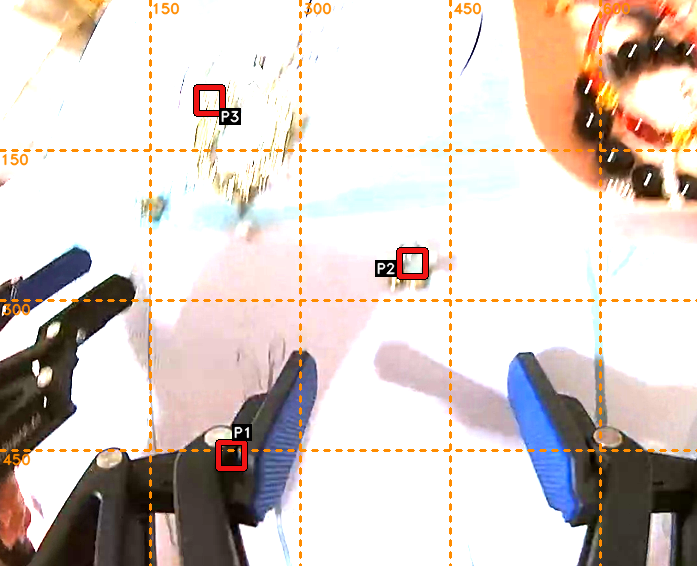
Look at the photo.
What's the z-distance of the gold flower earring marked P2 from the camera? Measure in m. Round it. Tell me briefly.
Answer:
Close to 0.15 m.
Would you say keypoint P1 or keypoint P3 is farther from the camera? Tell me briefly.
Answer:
keypoint P3
